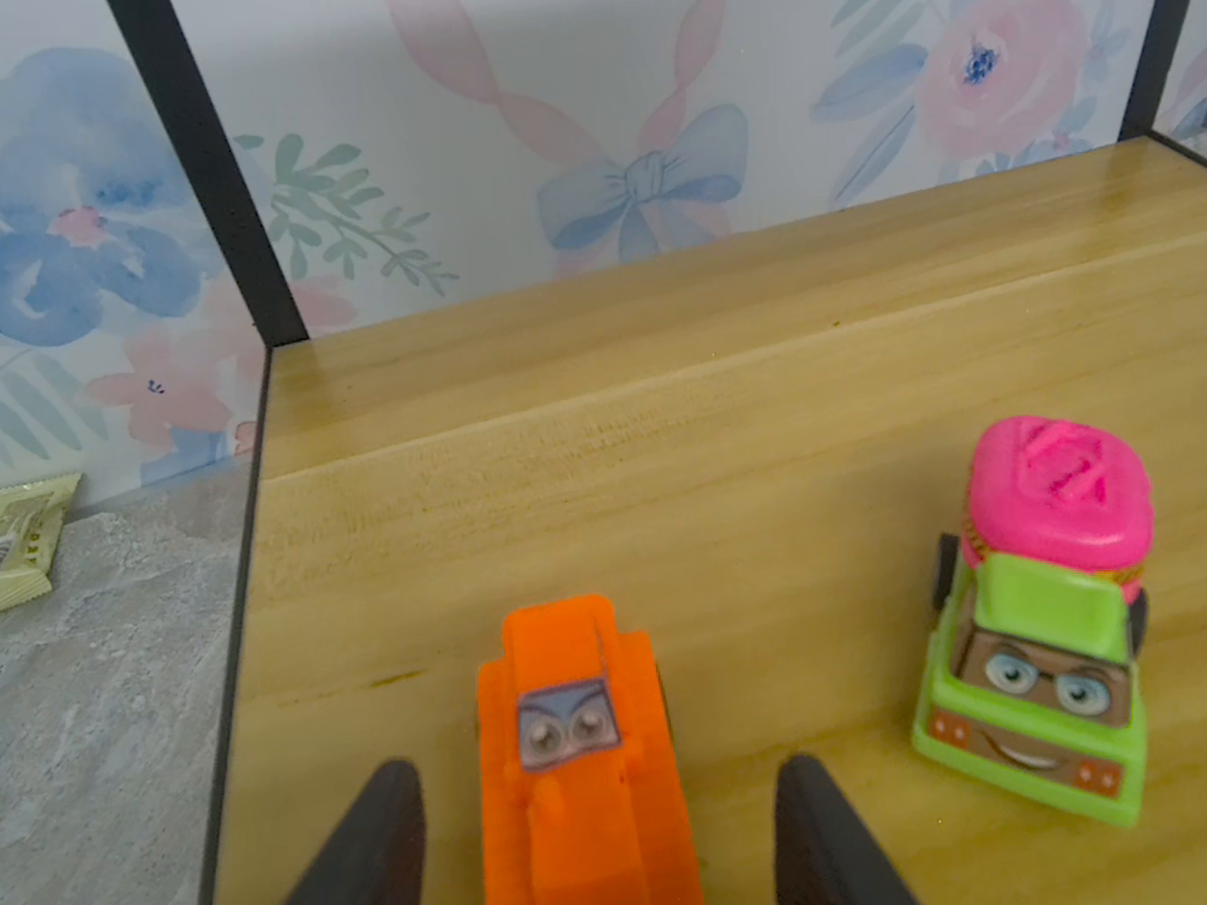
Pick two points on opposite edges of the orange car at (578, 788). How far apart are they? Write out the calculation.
Real span ~ 2.8 cm
Edges: (482, 802), (678, 775)
Span in pixels = sqrt((678 - 482)**2 + (802 - 775)**2) = 198 px
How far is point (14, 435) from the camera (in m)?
0.437
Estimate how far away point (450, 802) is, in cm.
13.2
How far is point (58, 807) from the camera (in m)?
0.323
